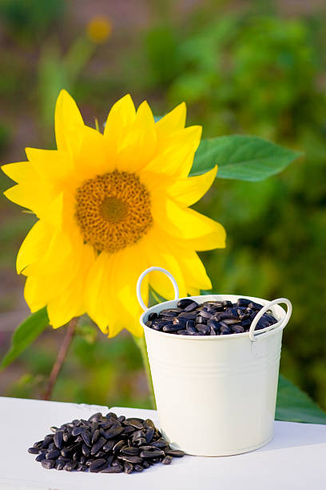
Lengthwise, the yellow petal at (130, 284) comes in at around two inches.
The pile of sunflower seeds at (105, 445) has a depth from the camera of twenty-seven inches.
The actual length of the white metal bucket is close to five inches.
The white metal bucket is roughly three inches across.
